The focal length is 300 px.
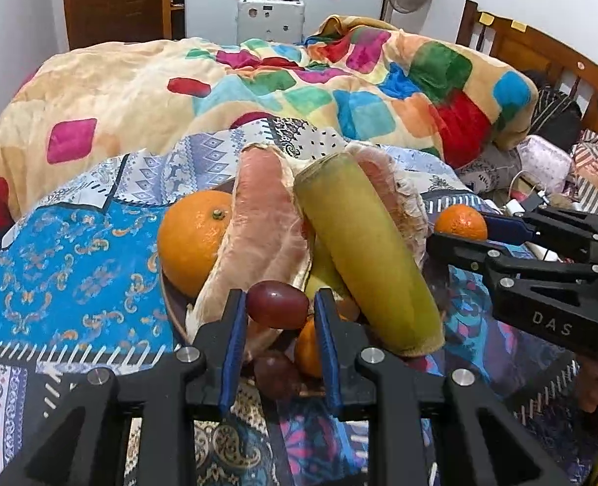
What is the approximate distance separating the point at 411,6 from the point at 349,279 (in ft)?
6.120

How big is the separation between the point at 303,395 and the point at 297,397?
0.022 m

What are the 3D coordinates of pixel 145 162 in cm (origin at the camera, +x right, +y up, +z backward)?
(-20.3, 10.5, -35.3)

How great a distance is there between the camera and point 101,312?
0.541 ft

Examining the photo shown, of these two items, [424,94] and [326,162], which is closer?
[326,162]

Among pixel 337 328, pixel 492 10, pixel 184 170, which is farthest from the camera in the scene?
pixel 492 10

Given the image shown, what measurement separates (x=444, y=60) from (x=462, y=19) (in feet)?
3.590

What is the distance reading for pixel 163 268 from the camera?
0.517 ft

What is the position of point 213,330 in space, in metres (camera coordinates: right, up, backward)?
(-0.027, -0.029, -0.092)

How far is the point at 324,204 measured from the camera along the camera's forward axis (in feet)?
0.468

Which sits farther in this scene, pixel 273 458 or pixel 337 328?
pixel 273 458

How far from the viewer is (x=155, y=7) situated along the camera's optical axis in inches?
61.48

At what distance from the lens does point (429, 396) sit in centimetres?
6.7

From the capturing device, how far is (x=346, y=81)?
547 mm

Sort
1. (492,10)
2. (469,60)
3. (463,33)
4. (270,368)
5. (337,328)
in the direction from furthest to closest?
(463,33), (492,10), (469,60), (270,368), (337,328)

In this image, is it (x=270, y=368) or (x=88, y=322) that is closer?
(x=270, y=368)

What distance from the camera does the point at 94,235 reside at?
0.658 ft

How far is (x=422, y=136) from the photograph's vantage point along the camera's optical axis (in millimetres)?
491

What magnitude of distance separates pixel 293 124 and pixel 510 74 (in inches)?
19.54

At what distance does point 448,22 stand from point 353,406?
1.926 m

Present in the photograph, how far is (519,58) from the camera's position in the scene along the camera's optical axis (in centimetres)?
90.1

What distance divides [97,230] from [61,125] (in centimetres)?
32.4

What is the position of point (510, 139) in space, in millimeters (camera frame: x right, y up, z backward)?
(534, 246, -585)
